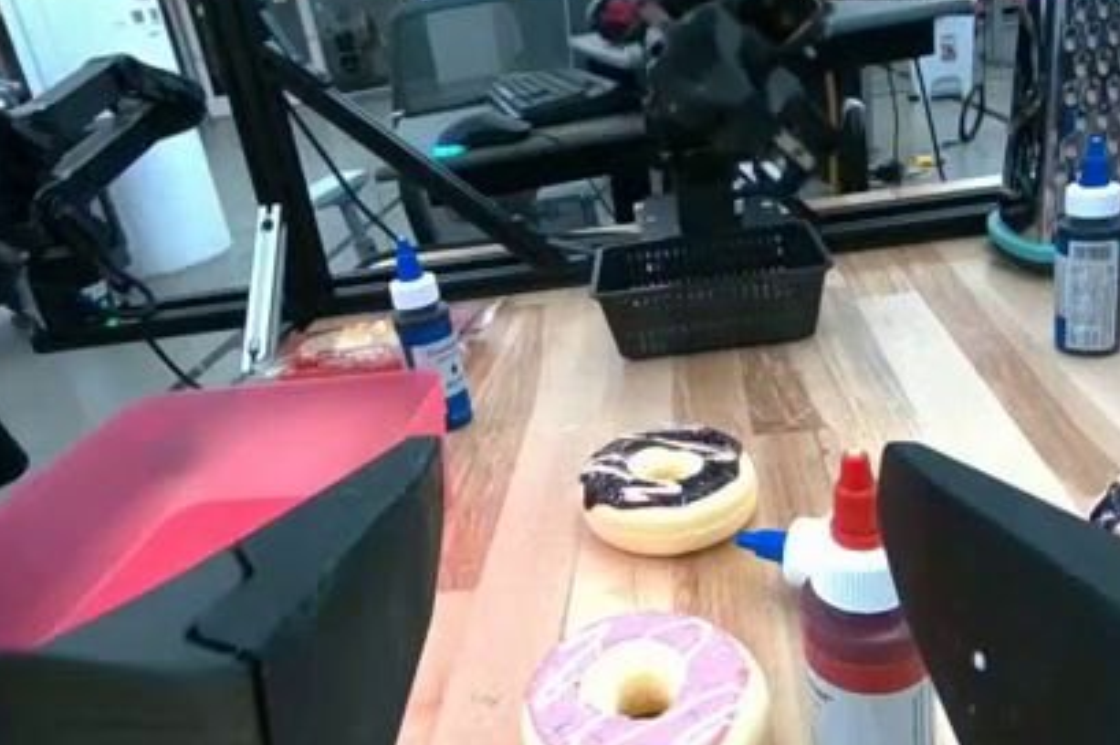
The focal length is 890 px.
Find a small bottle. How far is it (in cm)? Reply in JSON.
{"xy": [420, 308], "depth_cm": 52.4}
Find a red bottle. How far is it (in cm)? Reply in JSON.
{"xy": [869, 680], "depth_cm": 21.6}
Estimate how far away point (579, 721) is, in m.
0.28
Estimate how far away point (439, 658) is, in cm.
36.0
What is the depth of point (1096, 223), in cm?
48.0
